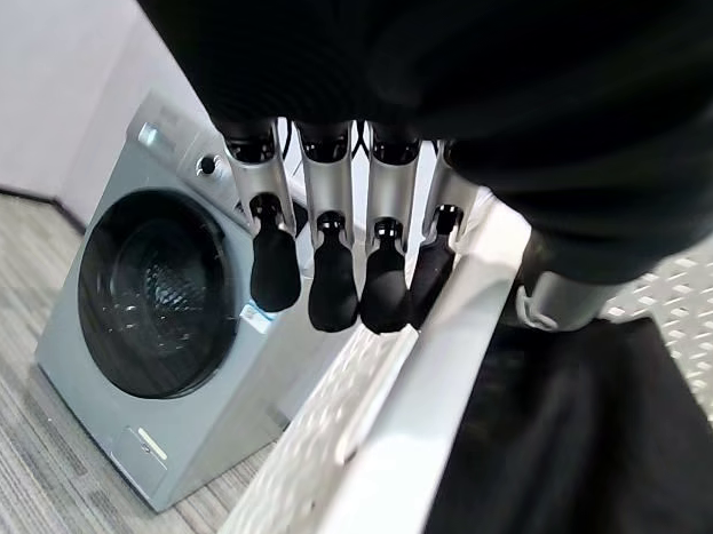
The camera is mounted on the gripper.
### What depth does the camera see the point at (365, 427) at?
Looks like 0.107 metres.

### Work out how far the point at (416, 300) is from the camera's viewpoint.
It's about 0.117 metres away.

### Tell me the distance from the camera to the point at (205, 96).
0.072 metres.

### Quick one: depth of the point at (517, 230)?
0.123 metres.

